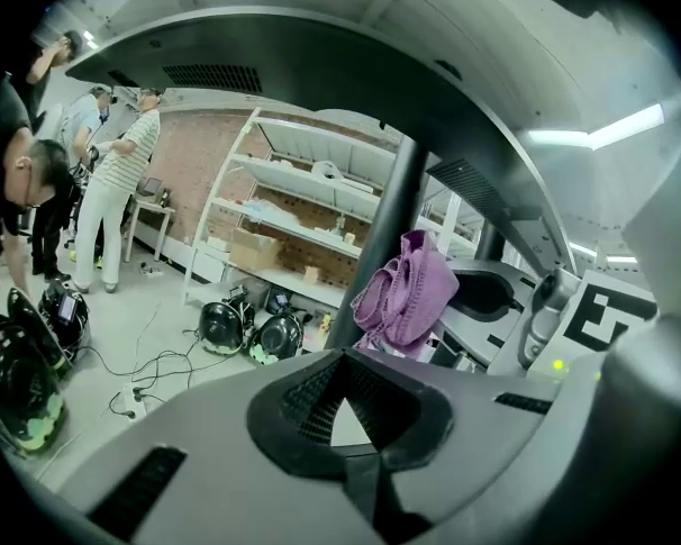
lens-to-pixel (327, 310) distance ... 6 ft.
pixel (442, 146)-to-pixel (421, 221) depth gap ... 4 ft.
closest to lens, pixel (198, 254) or pixel (272, 262) ... Pixel (272, 262).
pixel (301, 238) depth value ... 6 ft.
